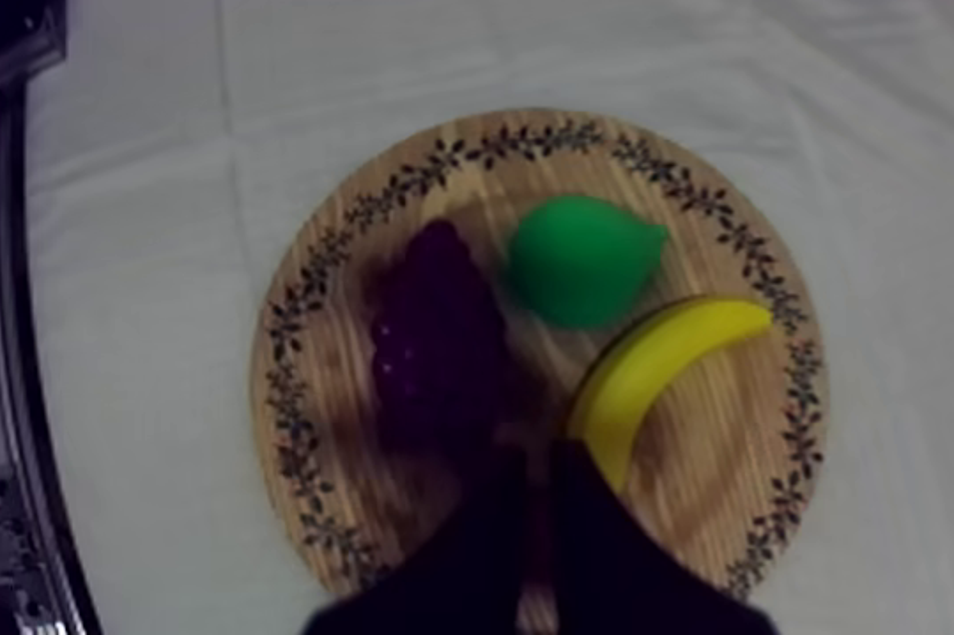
A grasp on the pear at pixel [586, 257] requires a jaw opening of about seven centimetres.
The distance of the grapes at pixel [436, 331] from the banana at pixel [652, 379] is about ten centimetres.
The z-distance from the camera to the board at pixel [314, 308] is thirty-three centimetres.
